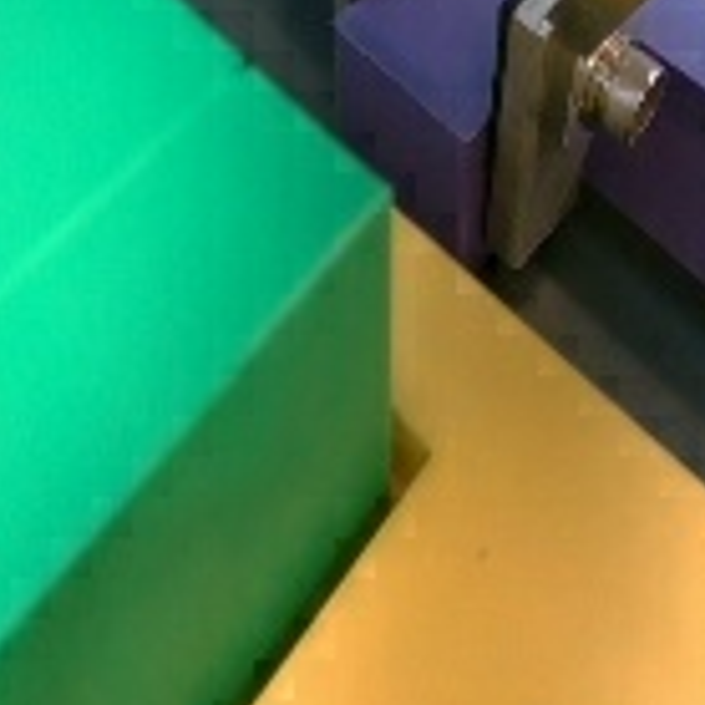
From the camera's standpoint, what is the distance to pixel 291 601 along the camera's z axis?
0.064 m

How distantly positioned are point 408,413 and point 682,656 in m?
0.027

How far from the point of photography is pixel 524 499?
6.8cm

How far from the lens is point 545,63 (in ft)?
0.349

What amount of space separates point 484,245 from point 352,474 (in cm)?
8.5

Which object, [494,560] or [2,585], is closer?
[2,585]

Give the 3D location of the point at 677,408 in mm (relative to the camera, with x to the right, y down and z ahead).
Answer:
(55, 7, 132)

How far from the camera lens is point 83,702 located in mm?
46

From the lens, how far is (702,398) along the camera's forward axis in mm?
133

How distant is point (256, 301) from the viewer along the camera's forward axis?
0.044 meters

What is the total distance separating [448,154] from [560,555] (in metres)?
0.068

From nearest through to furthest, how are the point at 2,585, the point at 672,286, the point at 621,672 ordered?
1. the point at 2,585
2. the point at 621,672
3. the point at 672,286

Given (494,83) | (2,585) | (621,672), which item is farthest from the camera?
(494,83)

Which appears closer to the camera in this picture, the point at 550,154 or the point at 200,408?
the point at 200,408

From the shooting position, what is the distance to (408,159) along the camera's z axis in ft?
0.439

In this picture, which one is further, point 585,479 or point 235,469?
point 585,479

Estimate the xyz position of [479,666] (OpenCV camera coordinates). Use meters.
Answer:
(0.010, 0.018, 0.062)

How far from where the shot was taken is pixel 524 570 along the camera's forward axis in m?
0.065

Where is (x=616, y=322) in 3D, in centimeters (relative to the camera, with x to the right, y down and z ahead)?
(4.7, -0.4, 14.0)

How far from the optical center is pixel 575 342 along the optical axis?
0.138 metres
